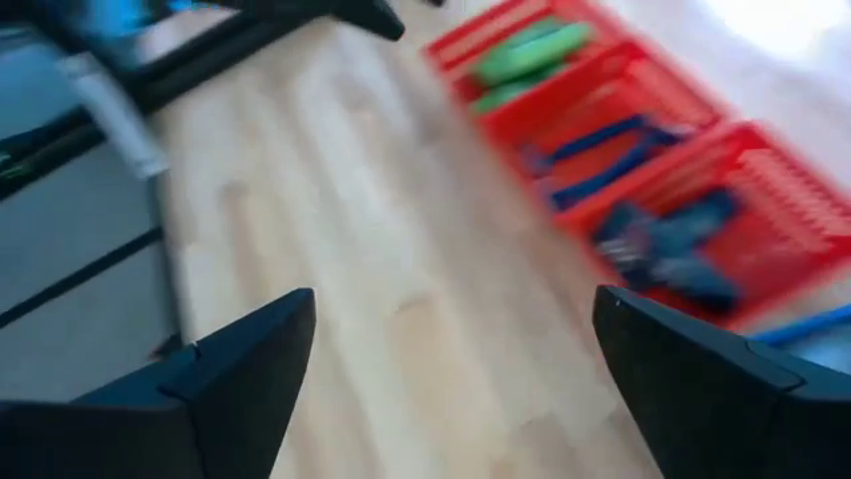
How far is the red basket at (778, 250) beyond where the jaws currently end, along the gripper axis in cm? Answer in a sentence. It's 19.3 centimeters.
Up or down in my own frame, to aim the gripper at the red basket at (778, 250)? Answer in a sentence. It's down.
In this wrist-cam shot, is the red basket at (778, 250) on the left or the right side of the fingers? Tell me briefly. Looks like right.
